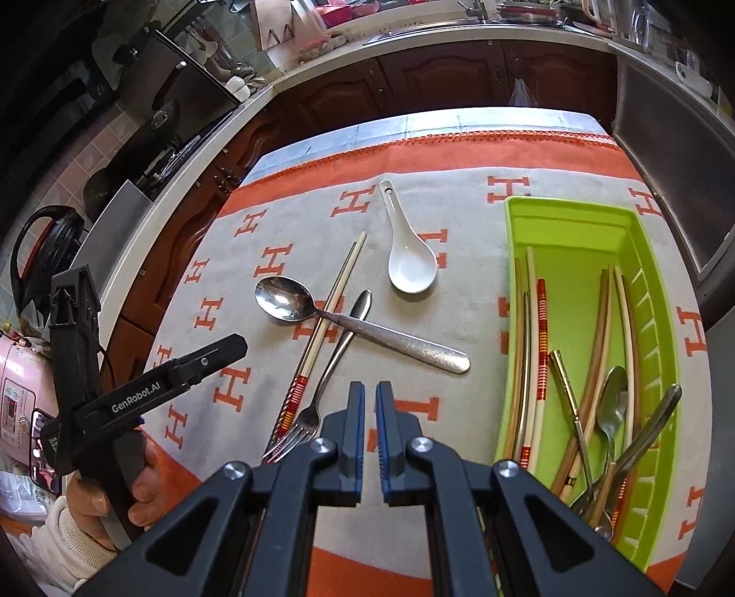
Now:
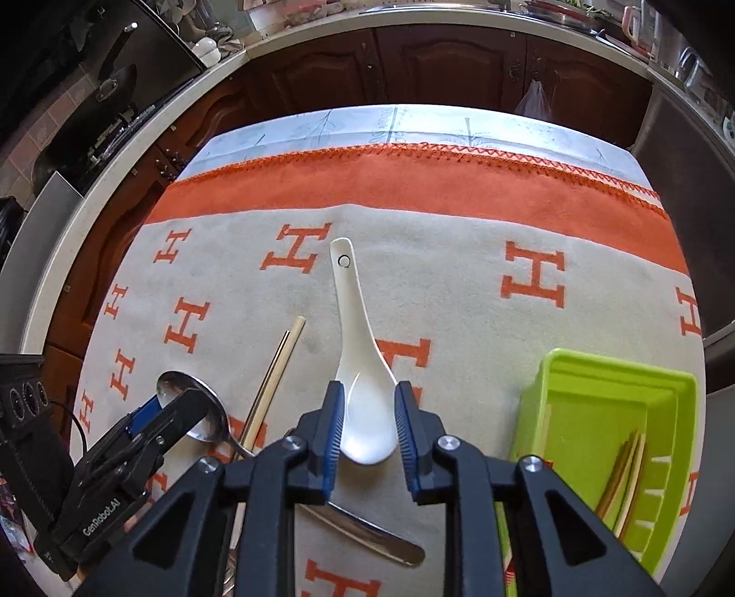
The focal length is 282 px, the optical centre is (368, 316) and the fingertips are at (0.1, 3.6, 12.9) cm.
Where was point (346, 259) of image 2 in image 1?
[389, 191]
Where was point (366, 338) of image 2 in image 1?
[408, 230]
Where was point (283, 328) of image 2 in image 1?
[351, 241]
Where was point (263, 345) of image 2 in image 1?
[337, 253]
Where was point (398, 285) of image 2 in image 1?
[423, 207]
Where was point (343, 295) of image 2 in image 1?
[390, 207]
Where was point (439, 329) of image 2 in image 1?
[452, 223]
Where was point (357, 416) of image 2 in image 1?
[406, 270]
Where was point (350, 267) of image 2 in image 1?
[393, 195]
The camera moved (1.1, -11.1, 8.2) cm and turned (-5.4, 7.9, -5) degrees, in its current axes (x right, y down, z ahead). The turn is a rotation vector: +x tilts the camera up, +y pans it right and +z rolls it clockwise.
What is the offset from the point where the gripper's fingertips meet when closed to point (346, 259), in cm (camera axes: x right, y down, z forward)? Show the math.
Same point in image 1: (389, 191)
Lens distortion: too large to triangulate
Estimated depth ≈ 15.6 cm
Right of the camera = (x − centre x) × depth ÷ focal length = (346 − 368) × 15.6 ÷ 282 = -1.2 cm
Down from the camera = (y − centre y) × depth ÷ focal length = (259 − 316) × 15.6 ÷ 282 = -3.2 cm
Offset = (right, down, depth) − fingertips = (-1.2, -3.2, 15.6) − (0.1, 3.6, 12.9) = (-1.3, -6.8, 2.7) cm
Would closing now pinch that exact spot? no
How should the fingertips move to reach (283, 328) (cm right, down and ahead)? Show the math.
Same point in image 1: (351, 241)
Lens distortion: small
Corrected for the turn = (351, 241) rotated by (5.4, -7.9, 5) degrees = (318, 207)
Shift in y = 207 − 328 = -121 px
Pixels from centre = 207 − 316 = -109 px
Depth = (focal length × move down − pixels from centre × move ahead) ÷ shift = (282 × (-11.1) − (-109) × 8.2) ÷ (-121) = (-3130.2 − (-893.8)) ÷ (-121) = -2236.4 ÷ (-121) = 18.5 cm
Right of the camera ≈ -5.8 cm
Down from the camera ≈ 0.8 cm
Offset = (right, down, depth) − fingertips = (-5.8, 0.8, 18.5) − (0.1, 3.6, 12.9) = (-5.9, -2.8, 5.6) cm
Would closing now pinch that exact spot? no
